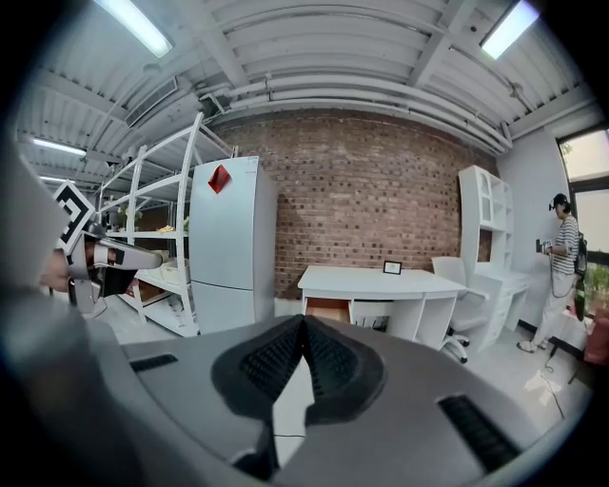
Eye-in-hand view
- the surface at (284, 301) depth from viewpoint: 148 centimeters
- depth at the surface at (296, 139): 136 centimeters
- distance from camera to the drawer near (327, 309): 96 centimeters
